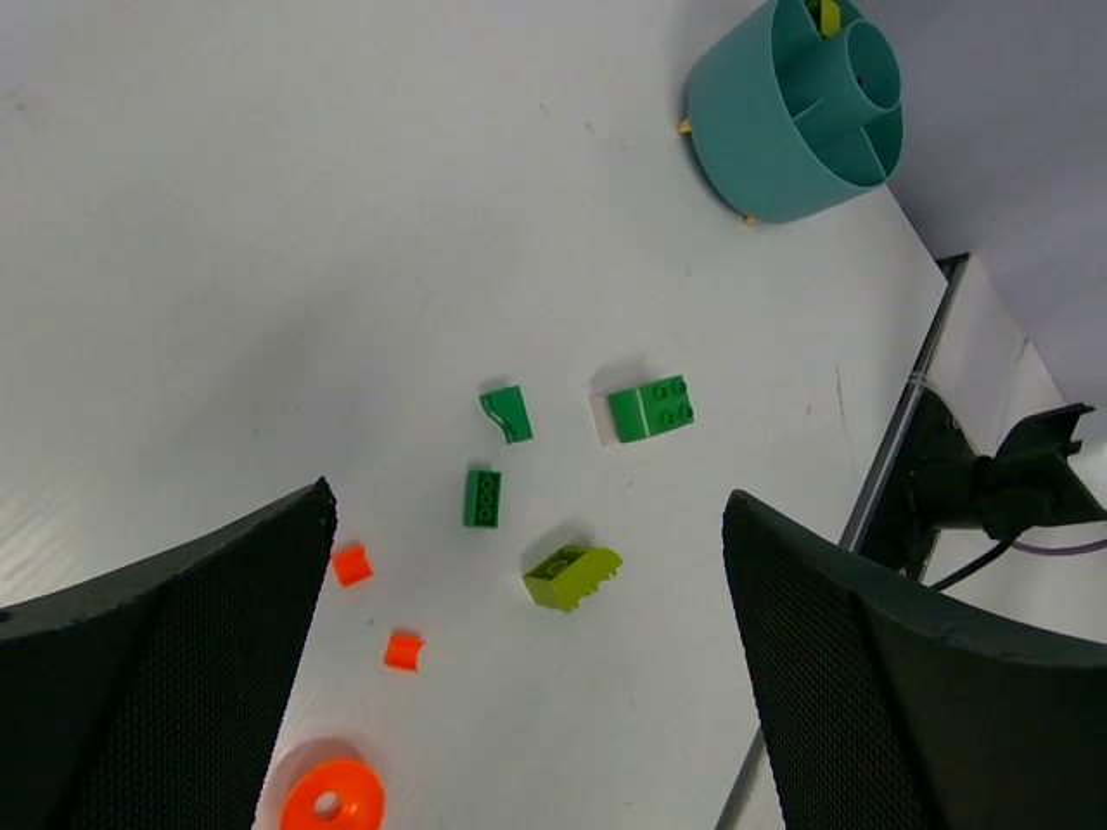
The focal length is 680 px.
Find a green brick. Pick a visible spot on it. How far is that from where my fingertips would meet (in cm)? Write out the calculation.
Where the fingertips would meet: pixel (524, 499), depth ≈ 14.9 cm
Green brick: pixel (571, 574), depth ≈ 37.4 cm
Ahead = object depth - fingertip depth = 37.4 - 14.9 = 22.5 cm
Right of the fingertips ≈ 1.7 cm
Down from the fingertips ≈ 6.8 cm
Distance = √(ahead² + right² + down²) = √(22.5² + 1.7² + 6.8²) = 23.6 cm
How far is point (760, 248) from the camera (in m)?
0.539
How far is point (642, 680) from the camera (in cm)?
42.8
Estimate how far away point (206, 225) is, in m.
0.321
